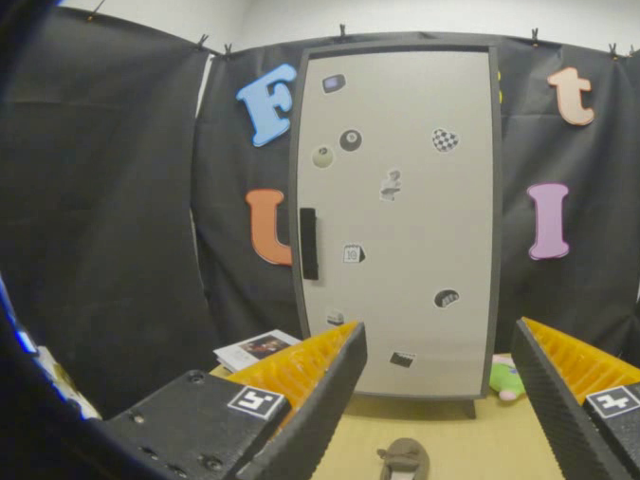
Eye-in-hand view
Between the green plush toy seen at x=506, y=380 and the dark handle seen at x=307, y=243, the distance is 25.1 inches.
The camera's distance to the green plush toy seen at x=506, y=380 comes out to 24.1 inches.
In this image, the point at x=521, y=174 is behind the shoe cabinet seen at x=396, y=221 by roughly 13.9 inches.
